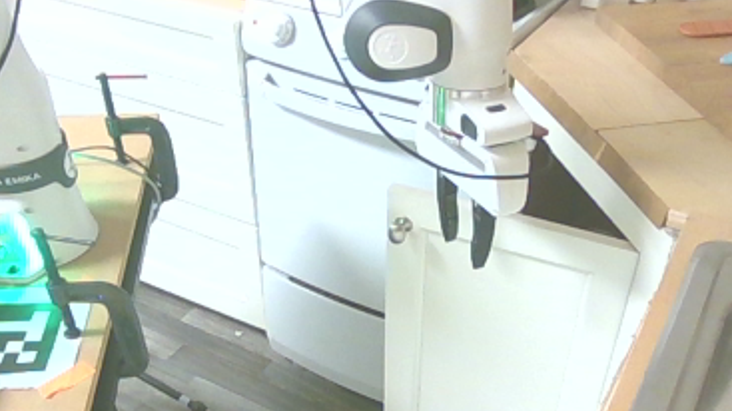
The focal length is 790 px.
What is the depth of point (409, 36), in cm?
77.4
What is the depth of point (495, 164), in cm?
81.2
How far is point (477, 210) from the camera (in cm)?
89.2
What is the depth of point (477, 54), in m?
0.804
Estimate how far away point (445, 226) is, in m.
0.983
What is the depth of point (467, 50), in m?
0.801
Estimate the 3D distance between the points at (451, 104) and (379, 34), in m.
0.110
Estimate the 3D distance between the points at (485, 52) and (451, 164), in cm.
14.8
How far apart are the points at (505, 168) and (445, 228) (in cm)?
18.4
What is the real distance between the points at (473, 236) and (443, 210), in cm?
7.5
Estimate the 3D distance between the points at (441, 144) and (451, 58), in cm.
14.0
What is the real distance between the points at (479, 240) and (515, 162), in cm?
12.7
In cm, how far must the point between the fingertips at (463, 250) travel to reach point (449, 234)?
3.2
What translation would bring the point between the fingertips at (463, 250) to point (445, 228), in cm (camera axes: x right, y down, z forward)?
-2.2, -2.8, 1.2
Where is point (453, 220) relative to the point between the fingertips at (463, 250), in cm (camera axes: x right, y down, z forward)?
-1.2, -3.8, 1.1
